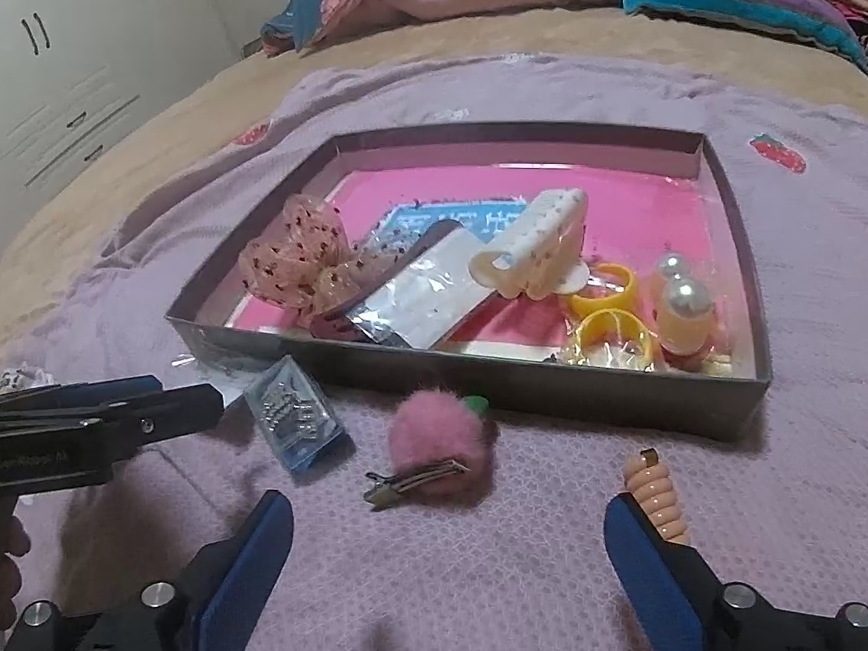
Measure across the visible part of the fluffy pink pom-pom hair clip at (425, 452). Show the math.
True span ≈ 4.0 cm
Edge pixels: (417, 392), (431, 495)
Apparent span = √((431 − 417)² + (495 − 392)²) = 104 px
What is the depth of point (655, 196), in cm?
27.9
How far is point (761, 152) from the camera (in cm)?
30.0
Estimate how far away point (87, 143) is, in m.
1.501
